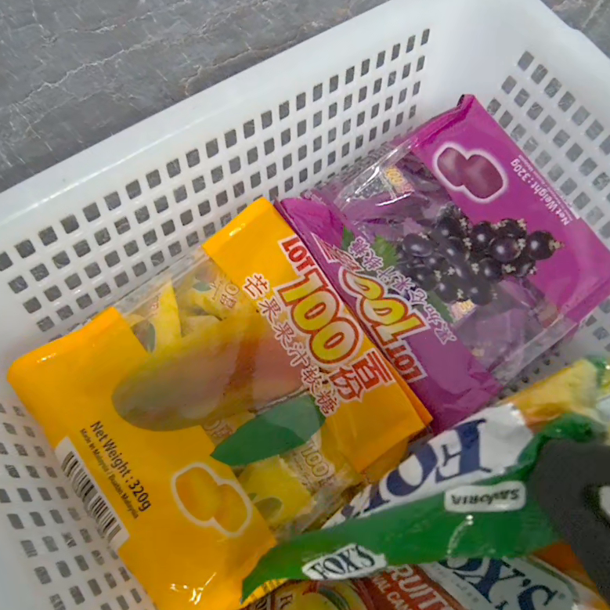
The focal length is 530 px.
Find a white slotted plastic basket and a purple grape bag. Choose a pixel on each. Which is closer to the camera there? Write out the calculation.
White slotted plastic basket: pixel (1, 279), depth ≈ 22.6 cm
Purple grape bag: pixel (445, 236), depth ≈ 27.3 cm
Compare the depths: 22.6 < 27.3
Answer: white slotted plastic basket
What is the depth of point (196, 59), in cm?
38.4
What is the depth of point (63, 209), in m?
0.224
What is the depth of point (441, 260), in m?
0.268
